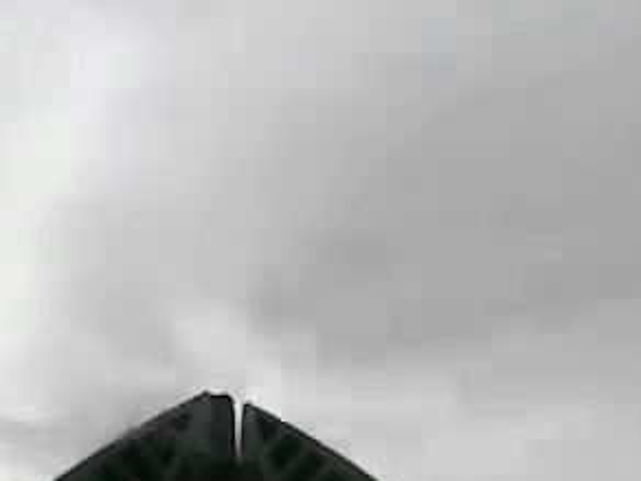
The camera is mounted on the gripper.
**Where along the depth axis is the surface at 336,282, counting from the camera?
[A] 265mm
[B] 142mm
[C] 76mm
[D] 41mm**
B

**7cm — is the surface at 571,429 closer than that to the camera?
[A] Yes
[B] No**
B

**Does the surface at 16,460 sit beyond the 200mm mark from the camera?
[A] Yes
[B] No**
B

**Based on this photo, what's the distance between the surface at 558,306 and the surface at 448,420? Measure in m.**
0.026m

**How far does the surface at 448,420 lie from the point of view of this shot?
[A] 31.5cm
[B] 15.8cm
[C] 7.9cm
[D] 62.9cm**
B

